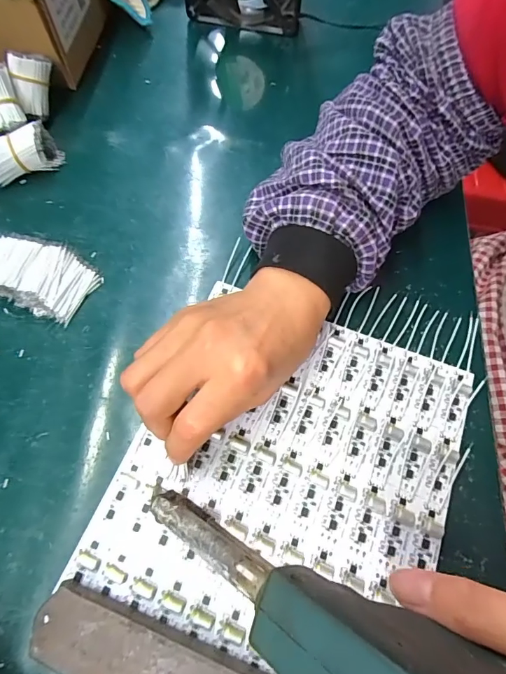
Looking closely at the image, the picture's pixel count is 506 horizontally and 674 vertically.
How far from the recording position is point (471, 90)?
261mm

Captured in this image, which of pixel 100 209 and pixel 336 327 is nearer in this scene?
pixel 336 327

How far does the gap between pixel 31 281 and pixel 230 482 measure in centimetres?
20.0

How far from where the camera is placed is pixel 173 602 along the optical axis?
0.23 m

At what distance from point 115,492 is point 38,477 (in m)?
0.05

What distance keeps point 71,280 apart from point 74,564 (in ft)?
0.61

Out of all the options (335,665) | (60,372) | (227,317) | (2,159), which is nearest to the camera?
(335,665)

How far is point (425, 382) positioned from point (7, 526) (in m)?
0.28

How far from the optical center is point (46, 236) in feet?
1.06

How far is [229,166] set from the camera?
361 millimetres

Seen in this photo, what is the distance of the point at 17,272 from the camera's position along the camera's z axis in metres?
0.30

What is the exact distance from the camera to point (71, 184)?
34.7 cm

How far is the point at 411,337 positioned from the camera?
29.7cm

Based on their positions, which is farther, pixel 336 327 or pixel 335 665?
pixel 336 327

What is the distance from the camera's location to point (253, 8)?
438mm

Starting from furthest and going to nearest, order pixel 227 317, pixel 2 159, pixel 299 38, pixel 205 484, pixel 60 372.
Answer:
pixel 299 38 > pixel 2 159 > pixel 60 372 > pixel 205 484 > pixel 227 317

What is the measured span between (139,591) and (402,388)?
0.20m

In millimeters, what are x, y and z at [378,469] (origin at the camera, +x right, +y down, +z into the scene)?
(80, 84, 261)

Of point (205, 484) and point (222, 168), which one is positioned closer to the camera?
point (205, 484)

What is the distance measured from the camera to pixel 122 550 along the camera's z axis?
24.0cm

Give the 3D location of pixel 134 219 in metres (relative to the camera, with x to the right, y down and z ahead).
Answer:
(-0.099, -0.098, 0.336)

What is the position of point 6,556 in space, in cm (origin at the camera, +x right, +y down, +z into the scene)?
(-14.2, 12.6, 23.7)

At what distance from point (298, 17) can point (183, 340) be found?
39.7cm
